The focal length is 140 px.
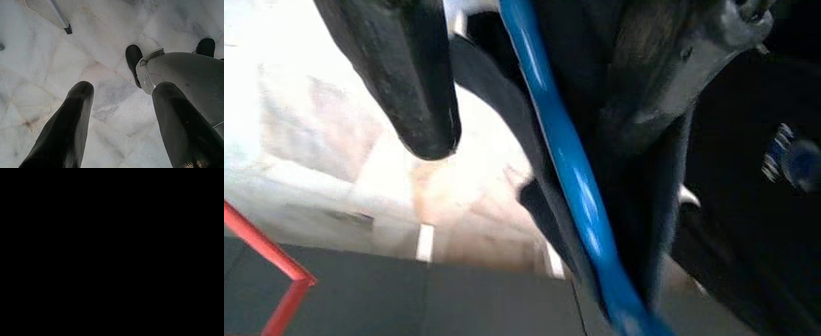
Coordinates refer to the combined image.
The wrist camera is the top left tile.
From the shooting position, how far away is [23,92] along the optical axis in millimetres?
660

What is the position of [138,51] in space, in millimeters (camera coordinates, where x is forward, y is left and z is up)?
(588, -113, 137)

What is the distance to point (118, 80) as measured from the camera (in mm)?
627

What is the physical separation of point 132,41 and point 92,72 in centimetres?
22.0

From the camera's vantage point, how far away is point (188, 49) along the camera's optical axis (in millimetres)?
584

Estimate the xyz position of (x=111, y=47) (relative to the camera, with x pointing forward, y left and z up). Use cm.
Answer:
(58.9, 0.2, 15.6)

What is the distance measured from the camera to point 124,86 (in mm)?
633

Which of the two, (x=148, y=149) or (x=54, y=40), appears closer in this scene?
(x=54, y=40)

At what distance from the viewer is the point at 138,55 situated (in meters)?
0.589

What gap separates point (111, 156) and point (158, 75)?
63.9cm

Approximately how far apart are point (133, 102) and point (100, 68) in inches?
8.51

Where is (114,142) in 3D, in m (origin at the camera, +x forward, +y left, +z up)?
(0.708, -0.012, -0.295)

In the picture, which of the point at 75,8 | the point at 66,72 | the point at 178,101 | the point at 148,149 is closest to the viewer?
the point at 178,101

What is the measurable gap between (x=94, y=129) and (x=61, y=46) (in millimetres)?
420

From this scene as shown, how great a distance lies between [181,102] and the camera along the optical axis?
7.3 centimetres

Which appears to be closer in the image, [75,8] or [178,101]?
[178,101]

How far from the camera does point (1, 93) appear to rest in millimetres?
665

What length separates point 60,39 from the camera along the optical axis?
0.584m

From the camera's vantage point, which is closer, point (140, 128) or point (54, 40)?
point (54, 40)

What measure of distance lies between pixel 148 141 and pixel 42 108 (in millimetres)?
554

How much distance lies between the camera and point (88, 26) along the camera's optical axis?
1.866 ft

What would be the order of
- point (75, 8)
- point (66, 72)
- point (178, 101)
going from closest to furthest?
point (178, 101) < point (75, 8) < point (66, 72)

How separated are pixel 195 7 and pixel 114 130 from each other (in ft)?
2.078
